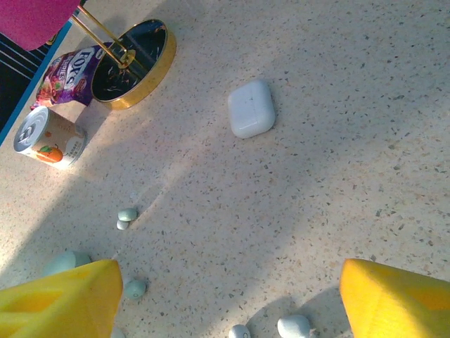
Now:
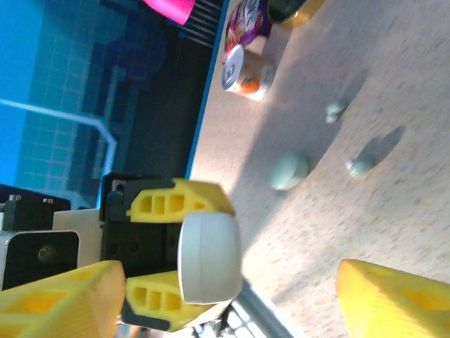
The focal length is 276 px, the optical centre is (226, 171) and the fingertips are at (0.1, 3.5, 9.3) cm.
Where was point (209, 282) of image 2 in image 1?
out of view
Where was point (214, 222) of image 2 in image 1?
out of view
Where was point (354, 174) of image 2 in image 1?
[129, 293]
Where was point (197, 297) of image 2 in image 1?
out of view
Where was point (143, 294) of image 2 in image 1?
out of view
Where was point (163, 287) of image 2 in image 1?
out of view
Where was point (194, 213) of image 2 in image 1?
out of view
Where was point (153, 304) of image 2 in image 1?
out of view
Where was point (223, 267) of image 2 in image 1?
out of view
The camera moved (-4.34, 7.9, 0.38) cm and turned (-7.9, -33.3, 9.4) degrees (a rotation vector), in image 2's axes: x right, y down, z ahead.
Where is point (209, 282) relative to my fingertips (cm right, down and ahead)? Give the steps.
Same point in image 1: out of view, so can't triangulate
Depth by eye ~ 12.1 cm
Right of the camera = (x - centre x) * depth / focal length = (209 - 226) * 12.1 / 276 = -0.7 cm
Down from the camera = (y - centre y) * depth / focal length = (282 - 171) * 12.1 / 276 = 4.9 cm
From the fingertips = (right, down, depth) - fingertips = (-0.7, 4.9, 12.1) - (0.1, 3.5, 9.3) = (-0.8, 1.4, 2.8) cm
Between the fingers? no
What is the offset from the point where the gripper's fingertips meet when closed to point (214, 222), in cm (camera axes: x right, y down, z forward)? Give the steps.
Same point in image 1: out of view, so can't triangulate
Depth by eye ~ 12.8 cm
Right of the camera = (x - centre x) * depth / focal length = (214 - 226) * 12.8 / 276 = -0.6 cm
Down from the camera = (y - centre y) * depth / focal length = (222 - 171) * 12.8 / 276 = 2.4 cm
From the fingertips = (right, down, depth) - fingertips = (-0.6, 2.4, 12.8) - (0.1, 3.5, 9.3) = (-0.7, -1.1, 3.5) cm
Between the fingers? no
